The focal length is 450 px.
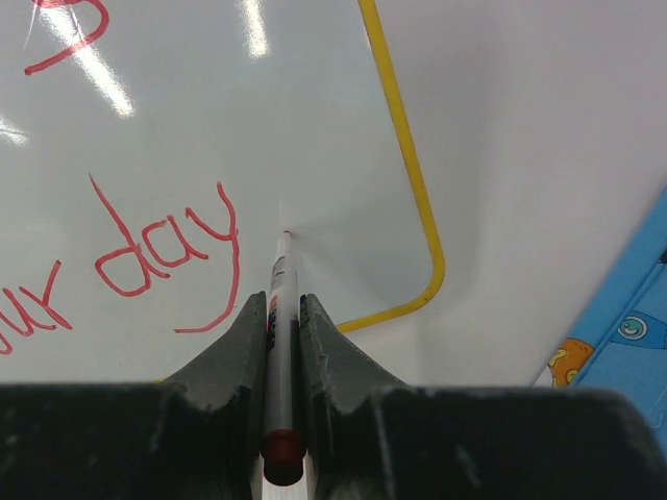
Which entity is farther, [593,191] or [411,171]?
[593,191]

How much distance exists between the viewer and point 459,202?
29.1cm

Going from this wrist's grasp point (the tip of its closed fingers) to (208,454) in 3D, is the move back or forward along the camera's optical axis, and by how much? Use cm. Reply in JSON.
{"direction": "back", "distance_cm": 9.9}

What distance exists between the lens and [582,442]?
0.110ft

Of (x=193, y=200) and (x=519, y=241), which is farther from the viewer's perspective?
(x=519, y=241)

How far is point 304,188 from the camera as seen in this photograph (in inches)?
7.80

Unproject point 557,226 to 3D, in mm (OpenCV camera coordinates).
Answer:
(128, -13, 271)

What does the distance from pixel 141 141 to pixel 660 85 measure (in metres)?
0.309

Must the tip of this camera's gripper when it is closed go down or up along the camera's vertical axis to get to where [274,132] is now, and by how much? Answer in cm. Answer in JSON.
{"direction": "up", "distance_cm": 6.5}

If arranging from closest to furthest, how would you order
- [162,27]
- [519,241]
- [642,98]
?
[162,27]
[519,241]
[642,98]

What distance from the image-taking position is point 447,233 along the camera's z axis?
28.4 centimetres

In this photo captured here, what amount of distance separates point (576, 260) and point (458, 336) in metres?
0.078

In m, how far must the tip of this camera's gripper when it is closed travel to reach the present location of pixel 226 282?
0.075

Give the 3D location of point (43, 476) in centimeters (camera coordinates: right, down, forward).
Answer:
(-2.0, 1.5, 2.8)

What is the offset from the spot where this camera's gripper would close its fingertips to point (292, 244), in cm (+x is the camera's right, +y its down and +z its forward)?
(-0.3, -2.0, 5.9)

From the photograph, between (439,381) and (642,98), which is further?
(642,98)

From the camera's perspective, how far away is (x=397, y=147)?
19.8 cm

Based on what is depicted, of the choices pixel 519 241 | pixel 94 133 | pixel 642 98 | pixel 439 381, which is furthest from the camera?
pixel 642 98

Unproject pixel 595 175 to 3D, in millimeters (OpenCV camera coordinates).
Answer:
(154, -44, 280)

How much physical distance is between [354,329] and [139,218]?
0.127 m

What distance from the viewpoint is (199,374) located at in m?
0.079

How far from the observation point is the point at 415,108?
33.0 centimetres

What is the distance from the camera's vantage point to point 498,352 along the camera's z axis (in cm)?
24.7

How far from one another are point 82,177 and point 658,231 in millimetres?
292

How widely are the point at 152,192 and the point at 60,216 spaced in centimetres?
5.3

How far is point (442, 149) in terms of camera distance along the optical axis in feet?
1.021

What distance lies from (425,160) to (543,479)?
293 millimetres
